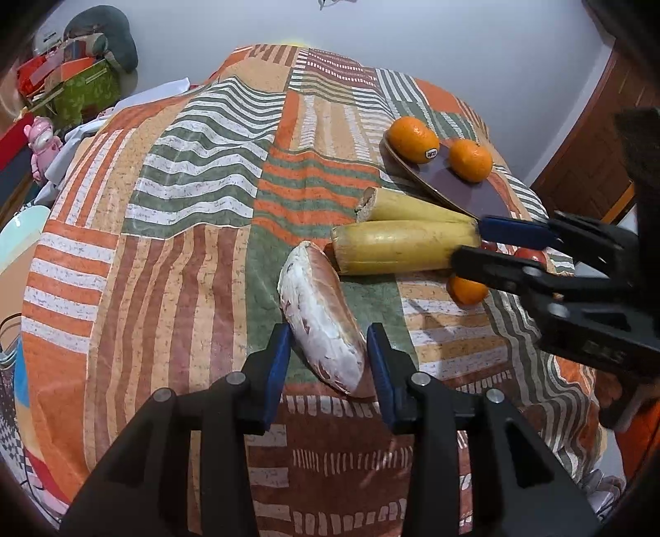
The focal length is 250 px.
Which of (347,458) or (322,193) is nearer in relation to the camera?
(347,458)

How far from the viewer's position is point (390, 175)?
257 millimetres

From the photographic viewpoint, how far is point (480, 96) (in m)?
1.126

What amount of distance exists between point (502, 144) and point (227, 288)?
210.6 cm

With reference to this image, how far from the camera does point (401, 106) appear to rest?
425 millimetres

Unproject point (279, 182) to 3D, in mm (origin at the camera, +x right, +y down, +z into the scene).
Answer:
(-44, -72, 205)

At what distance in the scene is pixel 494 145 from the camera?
145.8cm

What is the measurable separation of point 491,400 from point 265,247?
139 millimetres

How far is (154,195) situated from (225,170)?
6.6 centimetres

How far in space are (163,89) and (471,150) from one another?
31.94 inches

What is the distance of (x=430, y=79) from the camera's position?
1.071 m

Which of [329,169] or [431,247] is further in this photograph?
[329,169]

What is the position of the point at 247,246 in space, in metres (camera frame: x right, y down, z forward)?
(-0.049, -0.012, 0.144)

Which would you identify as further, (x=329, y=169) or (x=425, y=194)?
(x=425, y=194)

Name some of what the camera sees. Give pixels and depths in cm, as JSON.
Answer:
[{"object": "slice", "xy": [319, 314], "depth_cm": 11.4}, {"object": "bed", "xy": [197, 268], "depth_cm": 14.0}]

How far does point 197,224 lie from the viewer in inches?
6.11

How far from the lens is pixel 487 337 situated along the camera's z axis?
0.529 feet

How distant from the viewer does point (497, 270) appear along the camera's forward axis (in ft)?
0.338
